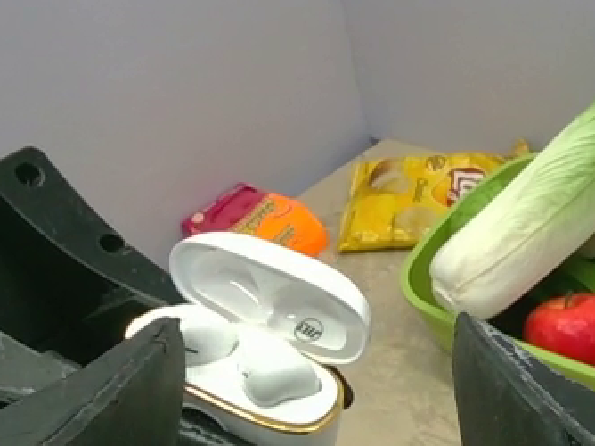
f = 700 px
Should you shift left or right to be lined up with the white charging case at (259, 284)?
Left
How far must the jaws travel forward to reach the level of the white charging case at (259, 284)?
1.6cm
